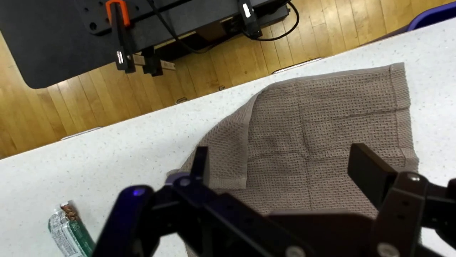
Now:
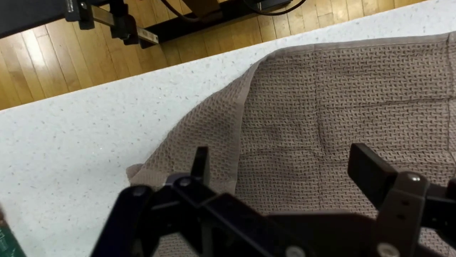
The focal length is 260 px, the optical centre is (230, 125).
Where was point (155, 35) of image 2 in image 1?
[172, 64]
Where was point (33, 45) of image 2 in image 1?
hidden
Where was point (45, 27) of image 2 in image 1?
hidden
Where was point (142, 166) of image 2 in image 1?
[179, 170]
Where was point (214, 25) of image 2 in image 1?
[218, 42]
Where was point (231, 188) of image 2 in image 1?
[243, 183]
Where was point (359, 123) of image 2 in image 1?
[332, 131]
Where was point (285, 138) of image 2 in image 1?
[280, 145]
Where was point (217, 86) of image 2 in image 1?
[229, 111]
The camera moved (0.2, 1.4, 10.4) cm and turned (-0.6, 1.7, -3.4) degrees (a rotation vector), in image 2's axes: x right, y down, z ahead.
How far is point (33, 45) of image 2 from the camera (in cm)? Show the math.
In image 1: hidden, so can't triangulate
Depth by eye ≈ 114.1 cm
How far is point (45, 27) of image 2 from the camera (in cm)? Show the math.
In image 1: hidden, so can't triangulate
Depth by eye ≈ 112.3 cm
